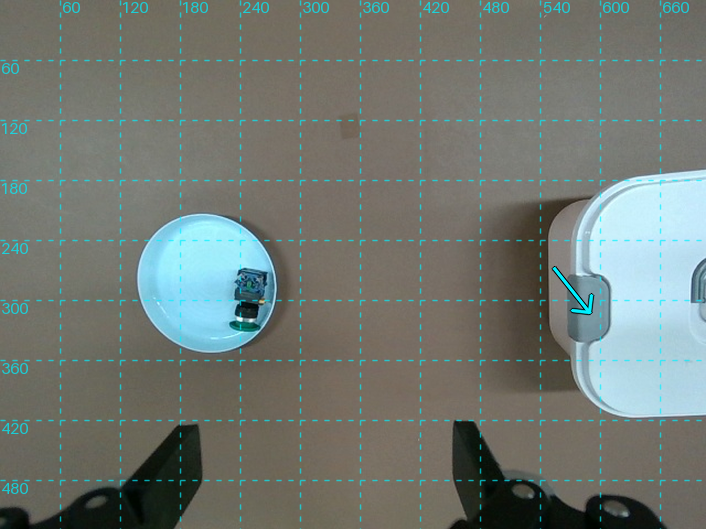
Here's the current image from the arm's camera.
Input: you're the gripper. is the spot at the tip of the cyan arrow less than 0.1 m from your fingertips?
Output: no
